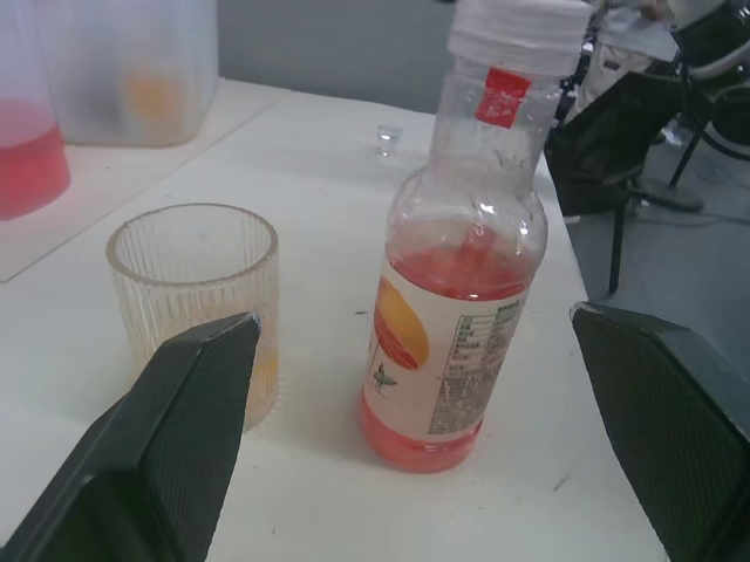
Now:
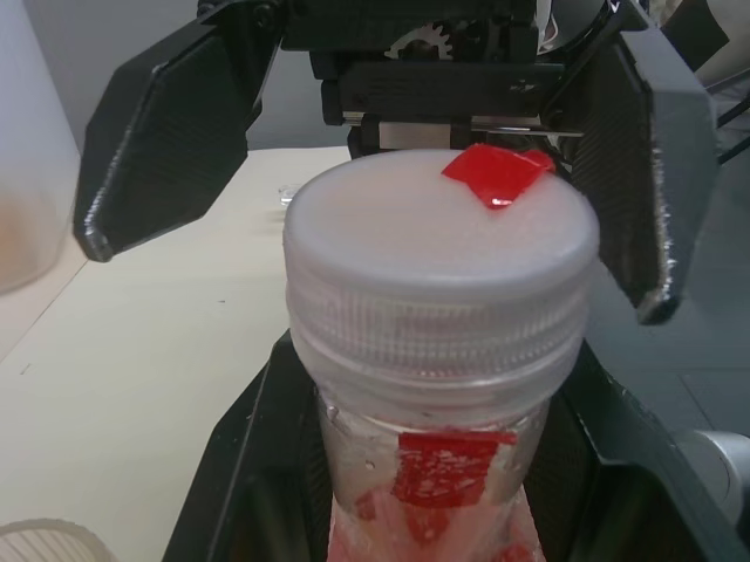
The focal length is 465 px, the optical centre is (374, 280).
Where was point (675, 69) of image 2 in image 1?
out of view
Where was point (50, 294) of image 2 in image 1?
[186, 158]
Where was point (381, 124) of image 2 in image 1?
hidden
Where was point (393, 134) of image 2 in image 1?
hidden
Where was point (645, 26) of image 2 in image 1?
out of view
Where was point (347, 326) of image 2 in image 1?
[480, 32]
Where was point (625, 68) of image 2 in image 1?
out of view
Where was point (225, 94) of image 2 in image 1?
out of view
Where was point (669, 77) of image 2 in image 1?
out of view
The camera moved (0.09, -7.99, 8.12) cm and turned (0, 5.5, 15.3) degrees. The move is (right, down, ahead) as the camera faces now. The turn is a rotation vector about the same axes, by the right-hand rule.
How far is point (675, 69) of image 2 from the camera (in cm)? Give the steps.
Same point in image 1: out of view, so can't triangulate
Depth by eye ~ 7.1 cm
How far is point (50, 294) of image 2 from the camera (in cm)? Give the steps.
Same point in image 1: (186, 158)
Lens distortion: small
With the camera's turn undone = (186, 158) rotated by (0, -5.5, -15.3) degrees = (105, 215)
Shift in y = 215 - 294 = -79 px
Pixels from centre = 215 - 280 = -65 px
Depth = (focal length * move down - pixels from centre * move ahead) / shift = (465 * (-7.99) - (-65) * 8.12) / (-79) = (-3715.35 - (-527.8)) / (-79) = -3187.55 / (-79) = 40.3 cm
